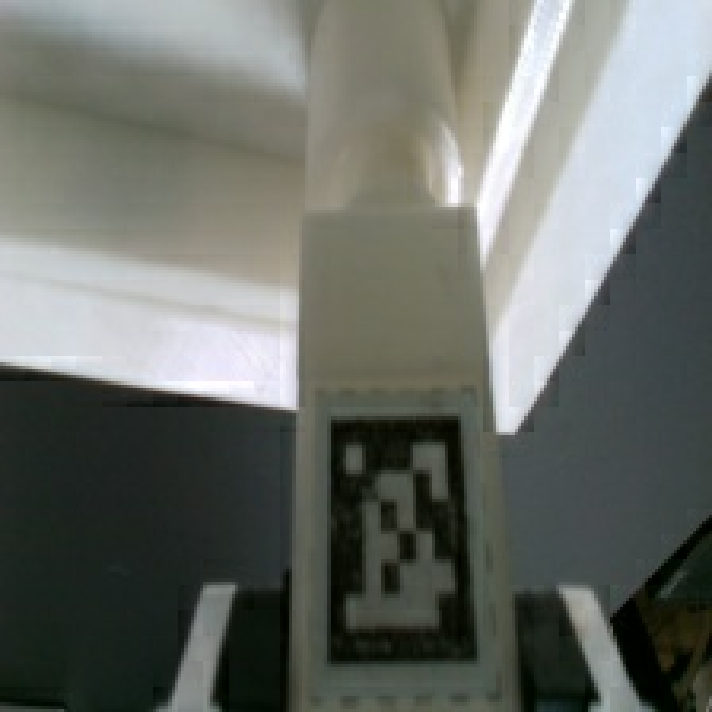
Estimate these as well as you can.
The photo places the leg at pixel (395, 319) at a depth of 0.077 metres.
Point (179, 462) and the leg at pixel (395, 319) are 0.154 metres apart.
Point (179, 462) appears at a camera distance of 0.206 metres.
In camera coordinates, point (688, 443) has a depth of 0.214 metres.
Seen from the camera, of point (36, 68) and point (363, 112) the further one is point (36, 68).
